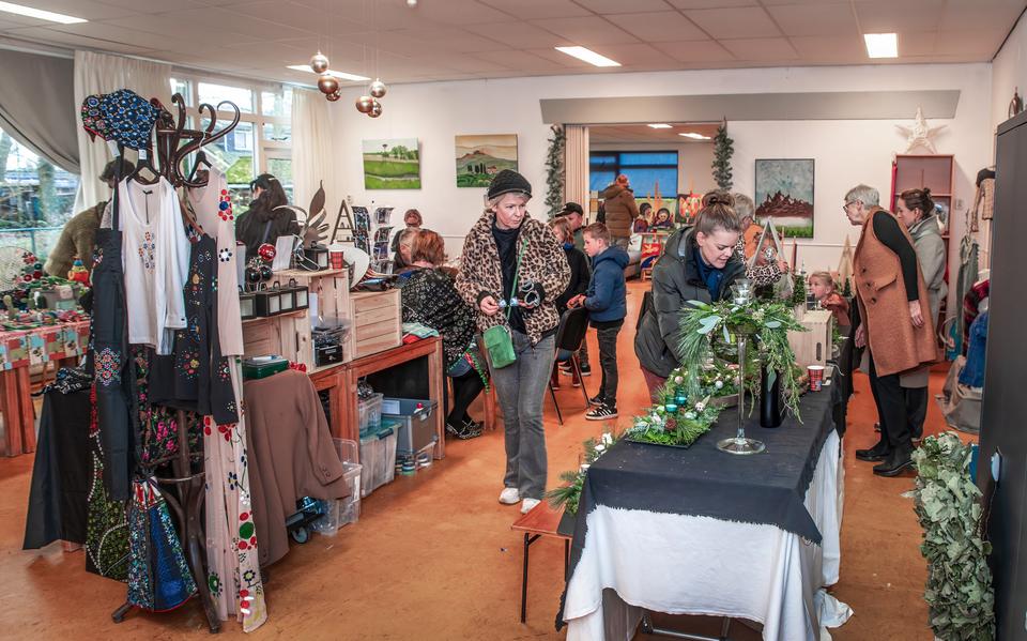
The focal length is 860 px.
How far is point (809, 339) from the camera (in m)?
4.172
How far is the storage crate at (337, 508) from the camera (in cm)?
427.3
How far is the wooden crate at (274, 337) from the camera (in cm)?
412.9
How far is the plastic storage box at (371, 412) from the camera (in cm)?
478.1
